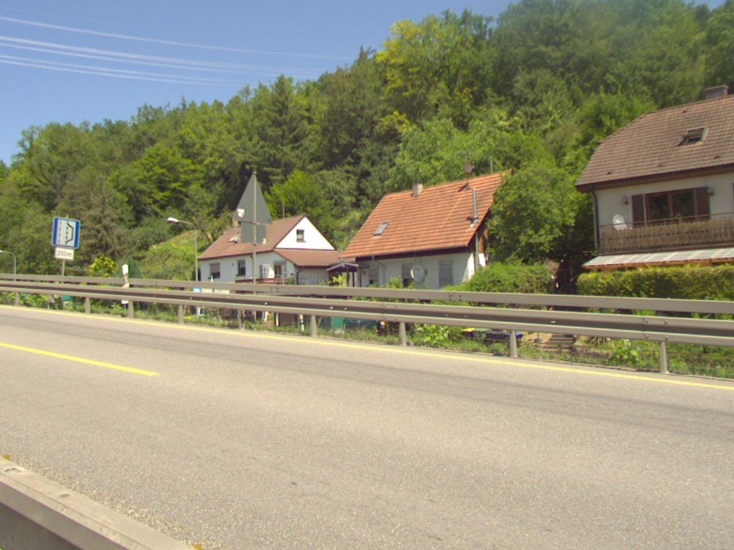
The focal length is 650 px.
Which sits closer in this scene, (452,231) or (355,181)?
(452,231)

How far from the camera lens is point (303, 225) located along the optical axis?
173 feet

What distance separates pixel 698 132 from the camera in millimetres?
28997

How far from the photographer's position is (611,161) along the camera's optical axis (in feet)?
102

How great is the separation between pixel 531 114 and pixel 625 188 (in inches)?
1830

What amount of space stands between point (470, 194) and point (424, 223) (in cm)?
322

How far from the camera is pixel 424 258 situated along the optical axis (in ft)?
128

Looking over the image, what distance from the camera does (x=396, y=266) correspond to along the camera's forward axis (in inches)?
1609

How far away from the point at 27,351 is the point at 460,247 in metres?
28.7

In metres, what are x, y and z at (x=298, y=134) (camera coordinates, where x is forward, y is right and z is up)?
(73.61, -7.90, 15.63)

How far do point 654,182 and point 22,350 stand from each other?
2650 centimetres

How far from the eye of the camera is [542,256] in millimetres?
35224

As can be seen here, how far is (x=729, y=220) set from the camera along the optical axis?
84.6 feet

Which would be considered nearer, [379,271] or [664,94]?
[379,271]

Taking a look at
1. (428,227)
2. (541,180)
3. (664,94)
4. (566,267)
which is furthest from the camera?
(664,94)

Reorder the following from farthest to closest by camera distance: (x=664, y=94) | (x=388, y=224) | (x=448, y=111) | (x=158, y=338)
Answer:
(x=448, y=111) > (x=664, y=94) > (x=388, y=224) > (x=158, y=338)

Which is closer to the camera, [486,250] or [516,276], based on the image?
[516,276]

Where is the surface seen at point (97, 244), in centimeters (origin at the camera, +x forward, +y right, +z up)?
(5436, -2337, 257)

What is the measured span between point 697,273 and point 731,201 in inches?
193

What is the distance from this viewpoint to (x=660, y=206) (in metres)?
34.7

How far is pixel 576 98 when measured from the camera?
7177cm

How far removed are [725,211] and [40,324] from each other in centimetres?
2544

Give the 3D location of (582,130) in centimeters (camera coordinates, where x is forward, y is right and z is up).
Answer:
(5102, 1624, 1077)
